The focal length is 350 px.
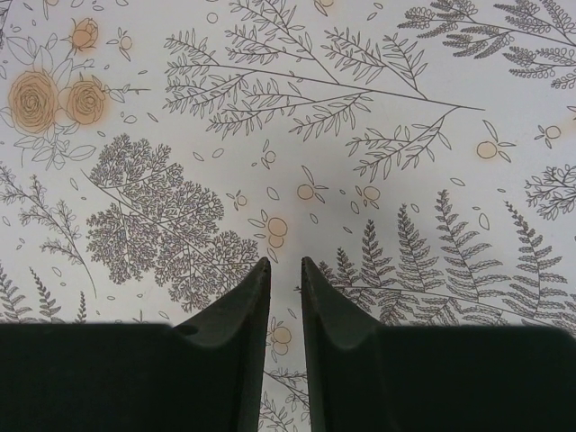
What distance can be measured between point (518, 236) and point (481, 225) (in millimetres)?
17

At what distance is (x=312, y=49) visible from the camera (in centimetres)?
17.9

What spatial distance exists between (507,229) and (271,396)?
151mm

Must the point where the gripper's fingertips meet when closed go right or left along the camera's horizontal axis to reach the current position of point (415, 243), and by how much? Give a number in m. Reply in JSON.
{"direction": "right", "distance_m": 0.064}

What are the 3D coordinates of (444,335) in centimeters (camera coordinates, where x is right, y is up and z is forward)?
(1.5, -1.1, 3.3)

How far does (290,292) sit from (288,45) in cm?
12.9

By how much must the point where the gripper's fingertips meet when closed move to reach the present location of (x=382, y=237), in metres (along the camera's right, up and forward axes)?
(0.049, 0.010, 0.029)

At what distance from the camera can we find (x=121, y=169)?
0.21 metres

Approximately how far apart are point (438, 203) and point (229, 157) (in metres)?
0.11

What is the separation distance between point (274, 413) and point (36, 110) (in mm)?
238

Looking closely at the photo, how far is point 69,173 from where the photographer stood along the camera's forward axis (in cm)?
22.1

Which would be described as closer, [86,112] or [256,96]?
[256,96]

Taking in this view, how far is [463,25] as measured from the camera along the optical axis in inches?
6.36

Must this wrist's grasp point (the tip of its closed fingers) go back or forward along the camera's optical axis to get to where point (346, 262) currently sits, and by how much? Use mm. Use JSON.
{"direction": "forward", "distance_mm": 34}

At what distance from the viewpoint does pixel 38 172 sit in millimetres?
226

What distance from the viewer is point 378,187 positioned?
176mm

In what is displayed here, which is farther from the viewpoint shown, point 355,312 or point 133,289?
point 133,289

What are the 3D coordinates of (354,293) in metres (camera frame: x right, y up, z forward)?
(0.034, -0.038, 0.183)

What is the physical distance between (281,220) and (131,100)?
114 millimetres

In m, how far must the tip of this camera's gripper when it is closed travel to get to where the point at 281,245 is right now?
0.04

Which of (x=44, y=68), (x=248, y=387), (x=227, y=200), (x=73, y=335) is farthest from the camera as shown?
(x=44, y=68)

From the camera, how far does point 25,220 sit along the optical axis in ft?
0.76

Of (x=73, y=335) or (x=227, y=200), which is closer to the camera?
(x=73, y=335)

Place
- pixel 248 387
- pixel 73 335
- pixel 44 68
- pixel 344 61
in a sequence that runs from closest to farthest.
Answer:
pixel 73 335
pixel 248 387
pixel 344 61
pixel 44 68

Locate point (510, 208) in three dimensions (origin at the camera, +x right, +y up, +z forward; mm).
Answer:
(103, 5, 163)

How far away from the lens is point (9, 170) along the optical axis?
0.23 metres

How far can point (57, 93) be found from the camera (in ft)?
0.72
